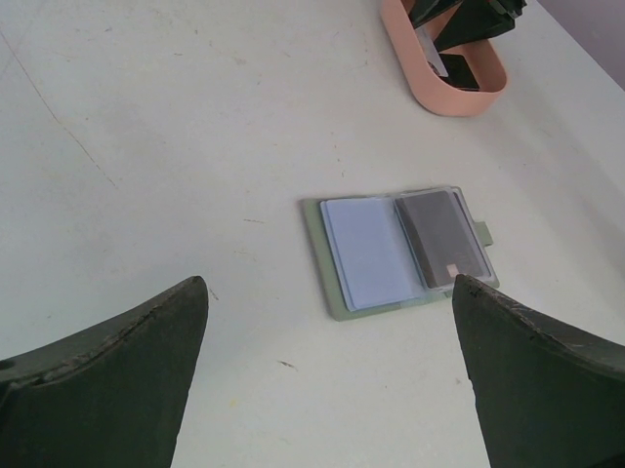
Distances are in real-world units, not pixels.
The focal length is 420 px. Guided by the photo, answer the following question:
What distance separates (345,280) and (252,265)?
0.237 feet

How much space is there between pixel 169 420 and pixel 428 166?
13.81 inches

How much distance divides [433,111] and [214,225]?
261mm

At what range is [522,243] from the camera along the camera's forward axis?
0.39m

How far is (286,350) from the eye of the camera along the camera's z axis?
29.7cm

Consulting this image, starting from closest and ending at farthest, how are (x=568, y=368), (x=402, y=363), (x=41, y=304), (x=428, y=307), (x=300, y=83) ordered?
(x=568, y=368), (x=41, y=304), (x=402, y=363), (x=428, y=307), (x=300, y=83)

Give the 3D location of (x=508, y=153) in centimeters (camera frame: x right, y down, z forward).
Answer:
(21.4, -8.8, 44.7)

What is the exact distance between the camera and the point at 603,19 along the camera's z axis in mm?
601

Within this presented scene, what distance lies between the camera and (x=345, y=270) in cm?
33.1

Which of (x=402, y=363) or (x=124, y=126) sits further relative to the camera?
(x=124, y=126)

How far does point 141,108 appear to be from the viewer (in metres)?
0.36

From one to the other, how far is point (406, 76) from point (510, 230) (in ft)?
0.65

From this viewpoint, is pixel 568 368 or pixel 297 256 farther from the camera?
pixel 297 256

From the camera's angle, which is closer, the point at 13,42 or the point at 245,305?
the point at 245,305

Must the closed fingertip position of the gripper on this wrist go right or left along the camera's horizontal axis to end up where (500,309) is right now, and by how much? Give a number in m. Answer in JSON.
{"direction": "right", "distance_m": 0.043}

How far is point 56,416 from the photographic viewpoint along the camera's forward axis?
0.07 meters

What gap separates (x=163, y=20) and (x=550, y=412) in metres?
0.45

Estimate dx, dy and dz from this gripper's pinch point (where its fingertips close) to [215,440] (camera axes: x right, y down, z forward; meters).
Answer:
(-0.067, 0.110, 0.114)

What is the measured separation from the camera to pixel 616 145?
19.86 inches

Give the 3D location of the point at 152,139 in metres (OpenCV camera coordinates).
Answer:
(-0.129, -0.077, 0.348)

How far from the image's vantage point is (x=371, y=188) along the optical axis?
1.248 feet

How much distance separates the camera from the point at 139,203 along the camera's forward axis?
321mm

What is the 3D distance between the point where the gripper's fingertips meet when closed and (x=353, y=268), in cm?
18.6

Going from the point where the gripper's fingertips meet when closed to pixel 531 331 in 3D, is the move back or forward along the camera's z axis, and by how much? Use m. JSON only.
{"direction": "back", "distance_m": 0.059}

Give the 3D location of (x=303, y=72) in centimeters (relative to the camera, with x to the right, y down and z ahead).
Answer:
(-0.9, -16.3, 42.5)

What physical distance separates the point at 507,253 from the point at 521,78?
0.27 m

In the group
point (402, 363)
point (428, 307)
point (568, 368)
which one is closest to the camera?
point (568, 368)
